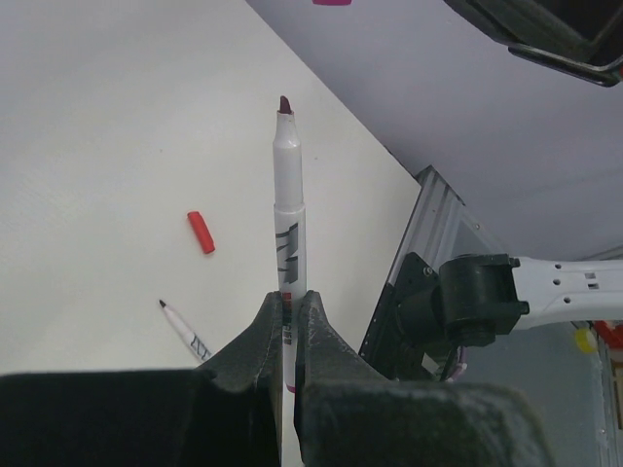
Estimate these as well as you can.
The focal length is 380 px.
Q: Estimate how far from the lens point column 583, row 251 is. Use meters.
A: Its depth is about 0.648 m.
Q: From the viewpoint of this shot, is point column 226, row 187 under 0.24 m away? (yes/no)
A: No
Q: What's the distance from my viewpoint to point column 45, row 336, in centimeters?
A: It's 26.5 cm away.
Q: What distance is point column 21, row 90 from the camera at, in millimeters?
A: Around 316 mm.
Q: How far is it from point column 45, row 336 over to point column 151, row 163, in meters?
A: Approximately 0.174 m.
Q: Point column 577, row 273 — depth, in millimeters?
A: It's roughly 356 mm from the lens.
